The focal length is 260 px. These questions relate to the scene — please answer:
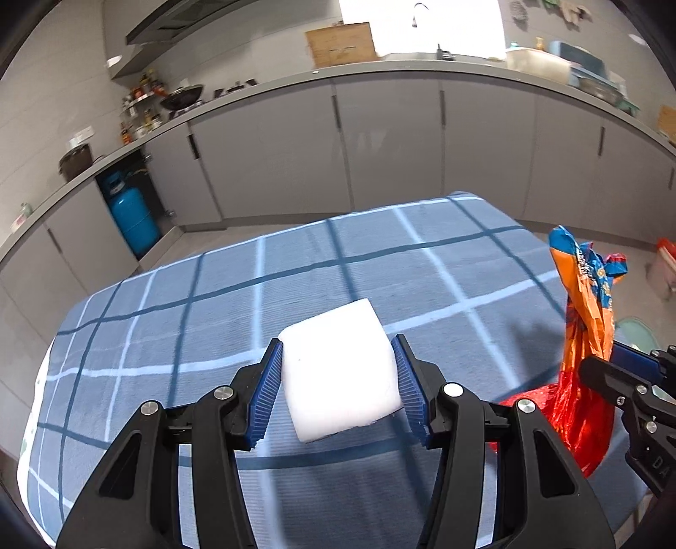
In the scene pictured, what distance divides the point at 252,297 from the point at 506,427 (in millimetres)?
280

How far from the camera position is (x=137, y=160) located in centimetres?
127.6

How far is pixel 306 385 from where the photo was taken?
10.5 centimetres

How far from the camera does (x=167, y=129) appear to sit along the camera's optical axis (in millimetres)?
1094

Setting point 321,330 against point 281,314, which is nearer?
point 321,330

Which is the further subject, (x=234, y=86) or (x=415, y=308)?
(x=234, y=86)

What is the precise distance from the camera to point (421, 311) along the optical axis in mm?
246

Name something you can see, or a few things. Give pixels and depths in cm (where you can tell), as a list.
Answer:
- blue checked tablecloth (254,296): 29.5 cm
- blue gas cylinder (131,220): 128.9 cm
- bag (587,338)
- white foam block (340,370): 10.7 cm

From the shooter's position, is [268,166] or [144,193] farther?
[144,193]

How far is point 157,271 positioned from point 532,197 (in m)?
1.392

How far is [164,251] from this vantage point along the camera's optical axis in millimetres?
1529

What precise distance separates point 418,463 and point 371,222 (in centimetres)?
30.8

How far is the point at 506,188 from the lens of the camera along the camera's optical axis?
94.6cm

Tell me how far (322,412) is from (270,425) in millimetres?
114

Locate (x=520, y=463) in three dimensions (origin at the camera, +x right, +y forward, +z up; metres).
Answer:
(0.049, 0.042, -0.049)

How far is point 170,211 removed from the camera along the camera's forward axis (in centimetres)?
153.1

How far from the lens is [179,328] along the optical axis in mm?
278

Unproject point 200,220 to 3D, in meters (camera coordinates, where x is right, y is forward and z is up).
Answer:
(-0.886, 1.527, 0.378)
